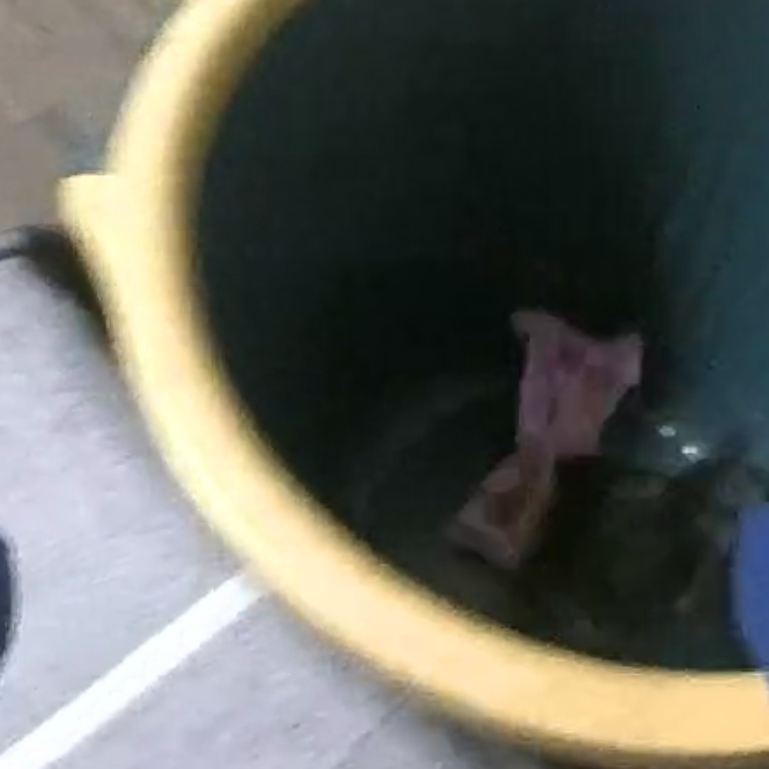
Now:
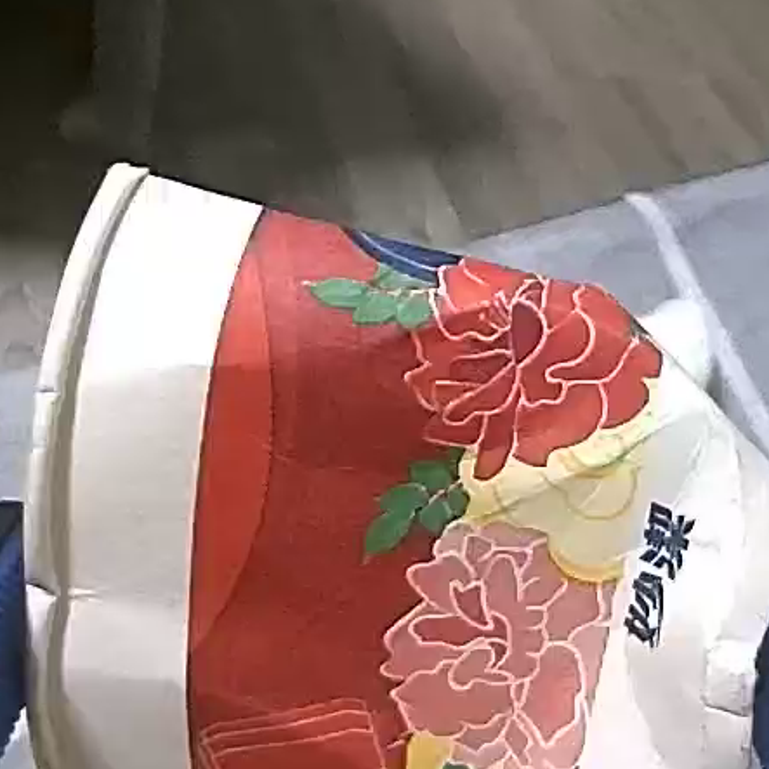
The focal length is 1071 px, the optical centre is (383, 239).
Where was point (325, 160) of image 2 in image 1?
out of view
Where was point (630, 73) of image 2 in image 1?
[57, 100]
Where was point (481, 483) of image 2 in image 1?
out of view
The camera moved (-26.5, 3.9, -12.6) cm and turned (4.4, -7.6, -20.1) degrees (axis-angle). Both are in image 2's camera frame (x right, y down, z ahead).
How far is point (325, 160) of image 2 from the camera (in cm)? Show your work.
Same point in image 1: out of view, so can't triangulate
Depth by eye ≈ 68.3 cm
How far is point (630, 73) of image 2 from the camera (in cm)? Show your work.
Same point in image 1: (57, 100)
Lens distortion: too large to triangulate
Depth by eye ≈ 77.2 cm
